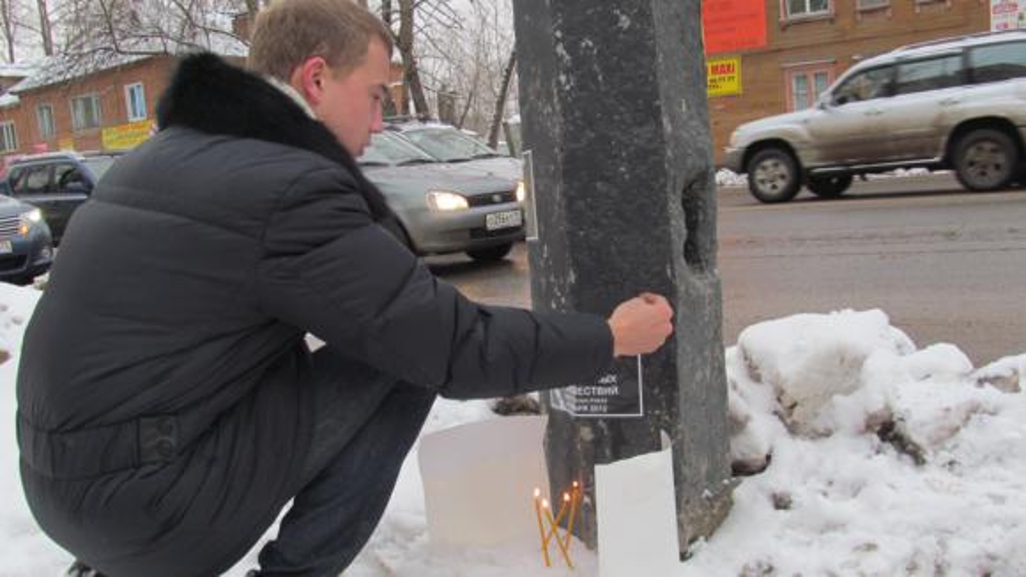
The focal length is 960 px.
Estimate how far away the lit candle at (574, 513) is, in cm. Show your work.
Endpoints: (576, 481), (571, 539)
Real size ≈ 15.1 cm
Size in pixels = √((576 - 571)² + (539 - 481)²) = 58 px
Distance = focal length × real size / size in pixels = 960 × 15.1 / 58 = 249.9 cm
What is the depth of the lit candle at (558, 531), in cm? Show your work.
Endpoints: (570, 494), (570, 568)
Real size ≈ 19.3 cm
Size in pixels = 568 - 494 = 74 px
Distance = focal length × real size / size in pixels = 960 × 19.3 / 74 = 250.4 cm
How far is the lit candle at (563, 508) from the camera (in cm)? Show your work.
Endpoints: (568, 492), (562, 519)
Real size ≈ 7.3 cm
Size in pixels = √((568 - 562)² + (519 - 492)²) = 28 px
Distance = focal length × real size / size in pixels = 960 × 7.3 / 28 = 250.3 cm
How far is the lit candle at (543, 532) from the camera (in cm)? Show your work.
Endpoints: (538, 487), (550, 566)
Real size ≈ 20.8 cm
Size in pixels = √((550 - 538)² + (566 - 487)²) = 80 px
Distance = focal length × real size / size in pixels = 960 × 20.8 / 80 = 249.6 cm
